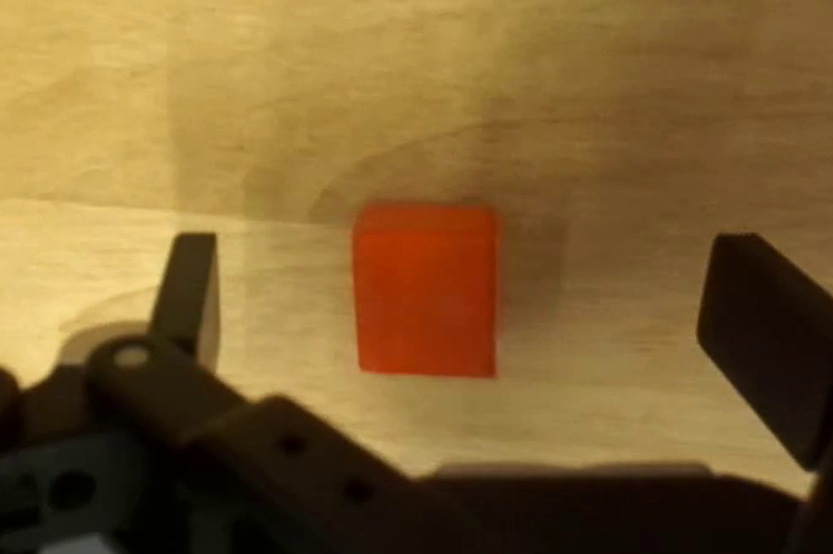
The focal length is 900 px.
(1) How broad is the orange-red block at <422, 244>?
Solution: I'd say 27 mm.
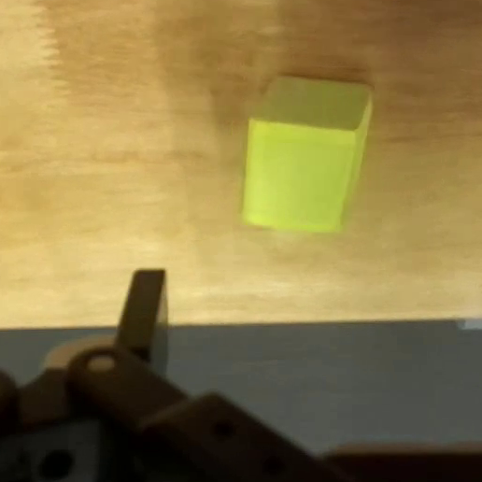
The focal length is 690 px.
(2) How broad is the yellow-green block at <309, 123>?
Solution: I'd say 30 mm.
